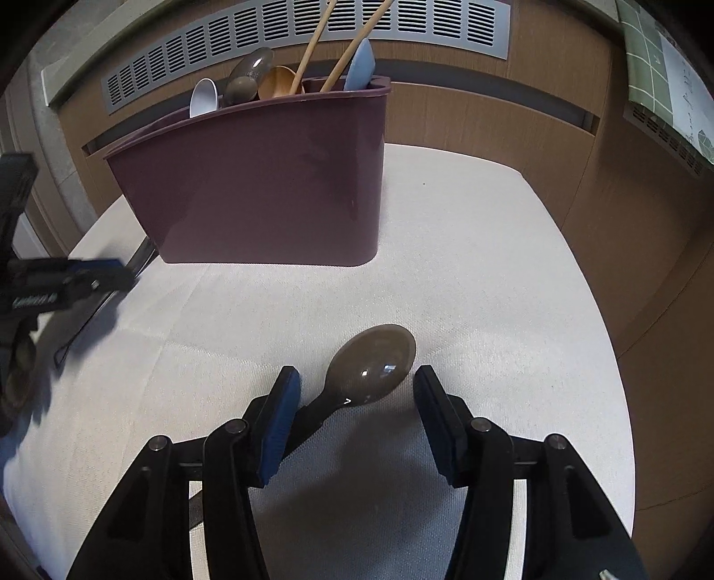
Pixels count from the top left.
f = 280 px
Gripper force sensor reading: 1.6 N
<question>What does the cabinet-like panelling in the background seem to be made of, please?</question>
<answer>Wood or wood-look laminate</answer>
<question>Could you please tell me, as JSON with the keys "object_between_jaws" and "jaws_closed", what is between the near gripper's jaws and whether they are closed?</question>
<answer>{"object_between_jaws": "spoon", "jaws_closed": false}</answer>
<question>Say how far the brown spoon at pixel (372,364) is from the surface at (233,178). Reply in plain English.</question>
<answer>Close to 11.7cm.</answer>
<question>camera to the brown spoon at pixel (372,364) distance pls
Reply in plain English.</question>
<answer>11.7cm, roughly.</answer>
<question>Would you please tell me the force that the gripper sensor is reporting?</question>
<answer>1.6 N</answer>
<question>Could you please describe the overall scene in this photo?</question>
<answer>A black gripper is positioned over a white surface, with a dark spoon lying by its jaws. Behind it stands a purplish container holding several utensils, and another black robotic gripper is visible at the left. Wood-toned panels and a slotted metal vent are in the background.</answer>
